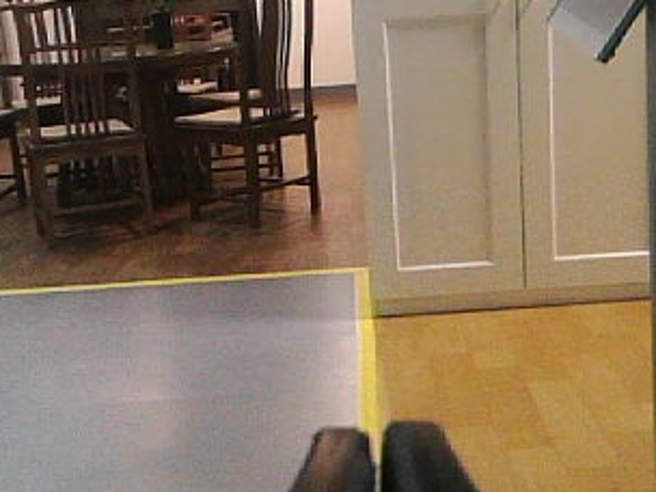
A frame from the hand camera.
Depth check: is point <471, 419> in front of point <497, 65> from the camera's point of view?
yes
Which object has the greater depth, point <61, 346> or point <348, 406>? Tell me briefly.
Point <61, 346> lies farther out.
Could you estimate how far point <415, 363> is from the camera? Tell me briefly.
Around 3.08 metres.
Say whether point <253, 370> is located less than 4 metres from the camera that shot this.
yes
